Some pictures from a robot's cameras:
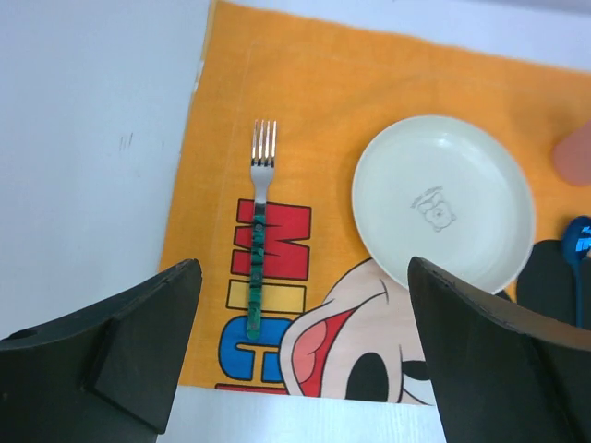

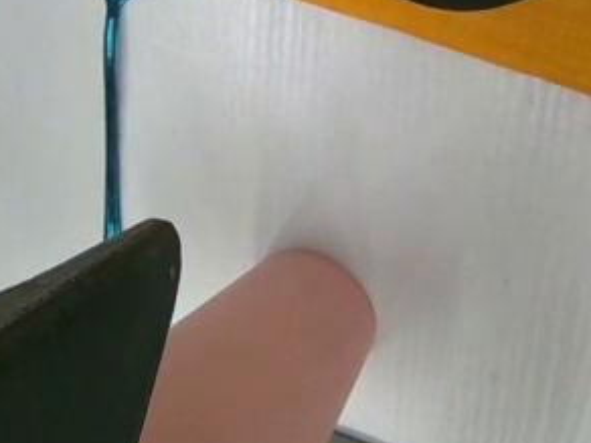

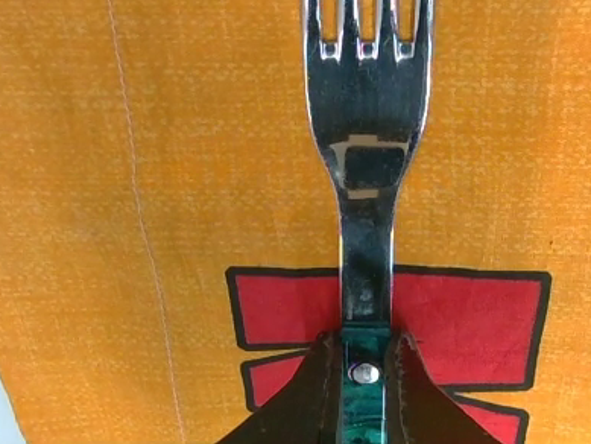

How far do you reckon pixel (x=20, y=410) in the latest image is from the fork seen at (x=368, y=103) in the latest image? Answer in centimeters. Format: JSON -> {"estimate_cm": 12.9}
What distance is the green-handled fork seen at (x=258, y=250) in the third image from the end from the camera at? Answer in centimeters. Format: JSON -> {"estimate_cm": 34.2}
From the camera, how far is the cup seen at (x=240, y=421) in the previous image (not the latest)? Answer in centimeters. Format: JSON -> {"estimate_cm": 25.1}
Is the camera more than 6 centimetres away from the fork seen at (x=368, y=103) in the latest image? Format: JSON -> {"estimate": true}
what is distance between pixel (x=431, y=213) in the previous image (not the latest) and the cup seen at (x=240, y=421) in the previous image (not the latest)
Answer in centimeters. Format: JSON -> {"estimate_cm": 10.3}
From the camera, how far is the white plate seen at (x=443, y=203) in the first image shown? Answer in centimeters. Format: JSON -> {"estimate_cm": 38.9}
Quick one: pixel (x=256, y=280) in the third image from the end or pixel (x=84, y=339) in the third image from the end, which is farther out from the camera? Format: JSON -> {"estimate": "pixel (x=256, y=280) in the third image from the end"}
